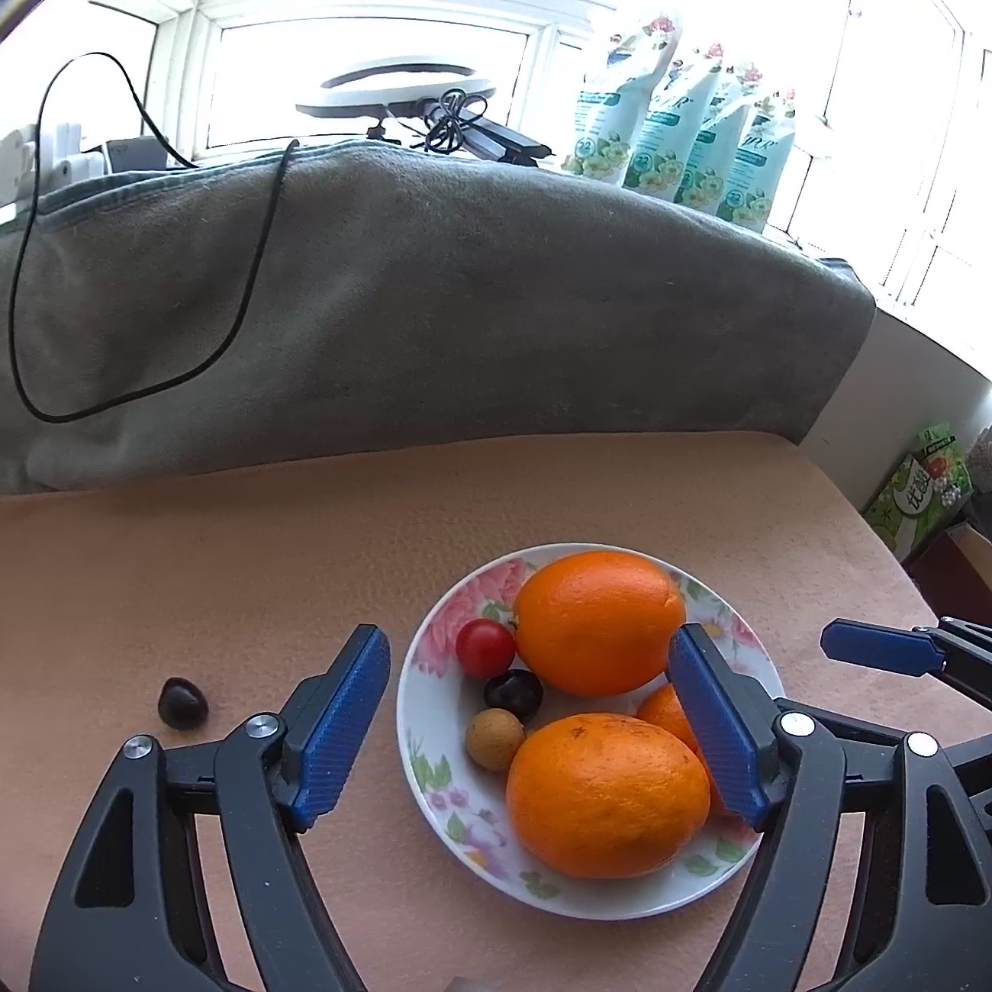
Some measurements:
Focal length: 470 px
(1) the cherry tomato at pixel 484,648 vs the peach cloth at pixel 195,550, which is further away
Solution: The peach cloth
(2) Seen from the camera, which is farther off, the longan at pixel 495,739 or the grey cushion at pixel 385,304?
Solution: The grey cushion
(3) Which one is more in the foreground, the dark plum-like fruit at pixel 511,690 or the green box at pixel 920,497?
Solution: The dark plum-like fruit
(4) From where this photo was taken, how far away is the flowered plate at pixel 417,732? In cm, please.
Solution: Roughly 16.0 centimeters
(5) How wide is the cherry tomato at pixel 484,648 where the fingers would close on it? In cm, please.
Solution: Roughly 2.5 centimeters
